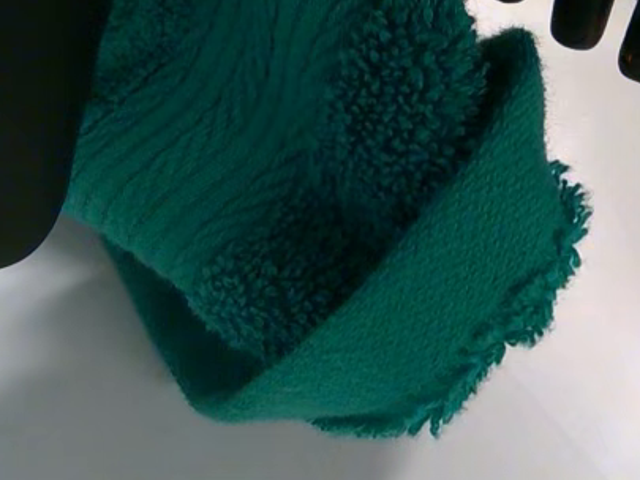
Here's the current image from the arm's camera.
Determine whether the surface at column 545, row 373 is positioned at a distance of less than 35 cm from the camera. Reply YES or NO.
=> YES
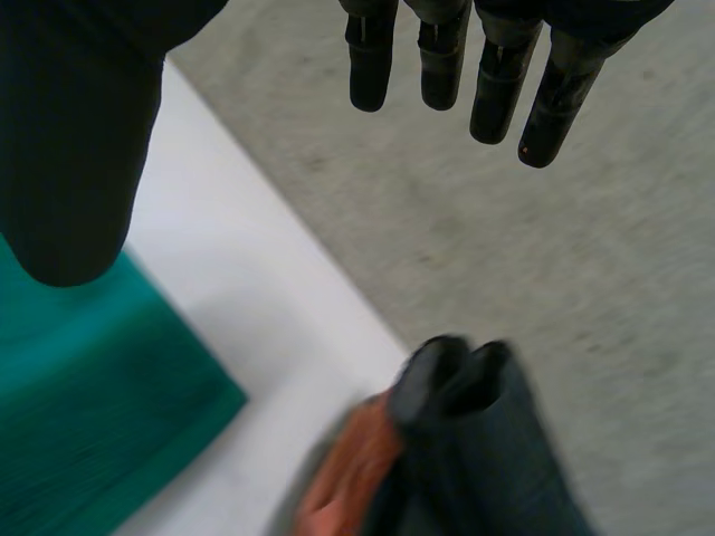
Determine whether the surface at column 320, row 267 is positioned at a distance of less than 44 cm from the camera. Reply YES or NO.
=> NO
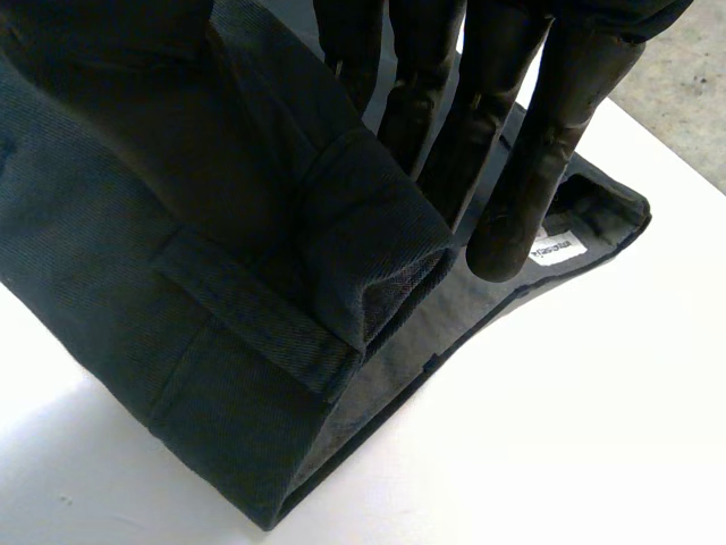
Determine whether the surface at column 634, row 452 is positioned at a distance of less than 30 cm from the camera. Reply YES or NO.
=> YES
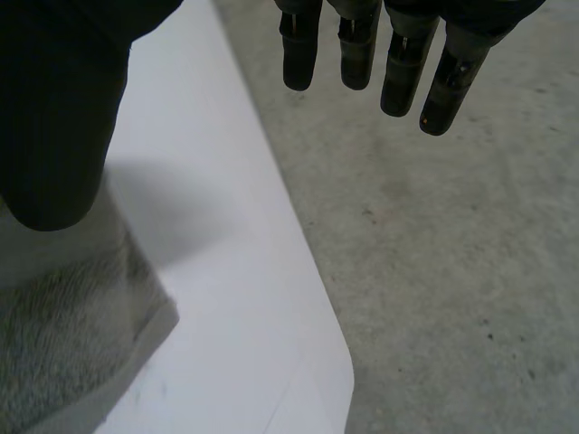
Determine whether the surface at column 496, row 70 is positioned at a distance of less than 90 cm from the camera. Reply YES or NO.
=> YES
